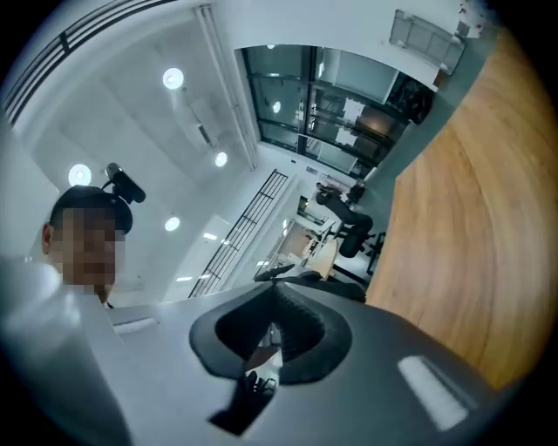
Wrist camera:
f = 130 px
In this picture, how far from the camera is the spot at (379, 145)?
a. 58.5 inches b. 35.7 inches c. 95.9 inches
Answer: c
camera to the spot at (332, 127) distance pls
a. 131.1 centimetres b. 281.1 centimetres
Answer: b
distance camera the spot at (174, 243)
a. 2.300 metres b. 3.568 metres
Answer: b
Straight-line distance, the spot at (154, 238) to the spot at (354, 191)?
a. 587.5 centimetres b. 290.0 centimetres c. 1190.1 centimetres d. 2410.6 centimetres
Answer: a
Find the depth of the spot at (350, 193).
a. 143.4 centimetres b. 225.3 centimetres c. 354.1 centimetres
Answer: c
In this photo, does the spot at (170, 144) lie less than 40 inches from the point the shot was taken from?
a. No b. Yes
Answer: a
